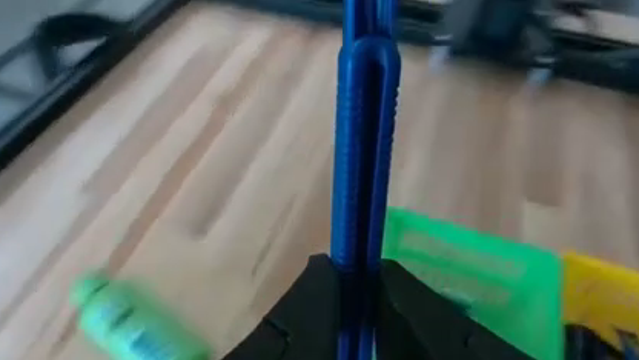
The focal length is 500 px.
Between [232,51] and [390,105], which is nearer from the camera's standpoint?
[390,105]

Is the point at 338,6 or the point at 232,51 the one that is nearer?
the point at 232,51

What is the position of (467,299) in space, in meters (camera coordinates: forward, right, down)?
(0.340, 0.102, 0.082)

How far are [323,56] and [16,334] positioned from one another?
1.309 feet

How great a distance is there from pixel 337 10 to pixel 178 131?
266 millimetres

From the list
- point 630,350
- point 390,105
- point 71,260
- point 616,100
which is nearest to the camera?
point 390,105

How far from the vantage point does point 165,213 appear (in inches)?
15.32

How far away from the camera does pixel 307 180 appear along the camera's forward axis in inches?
16.68

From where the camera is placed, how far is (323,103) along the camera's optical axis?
0.501 metres

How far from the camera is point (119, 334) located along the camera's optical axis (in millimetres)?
291

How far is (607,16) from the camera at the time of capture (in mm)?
657

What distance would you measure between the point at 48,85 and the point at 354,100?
18.50 inches

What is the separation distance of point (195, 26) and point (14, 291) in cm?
36.9

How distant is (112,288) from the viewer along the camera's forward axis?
1.021 ft

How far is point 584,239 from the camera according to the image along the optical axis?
0.395 m

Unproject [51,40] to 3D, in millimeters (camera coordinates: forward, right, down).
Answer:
(506, -274, -142)

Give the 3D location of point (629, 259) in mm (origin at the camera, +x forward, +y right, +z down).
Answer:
(384, 239, 61)

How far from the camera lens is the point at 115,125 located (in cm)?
45.9

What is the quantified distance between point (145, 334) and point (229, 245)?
99 mm

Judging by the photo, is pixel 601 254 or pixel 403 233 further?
pixel 601 254

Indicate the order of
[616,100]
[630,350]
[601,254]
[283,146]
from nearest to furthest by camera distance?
[630,350] → [601,254] → [283,146] → [616,100]

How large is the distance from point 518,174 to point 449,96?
121 mm

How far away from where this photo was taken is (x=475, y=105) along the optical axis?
0.514 m
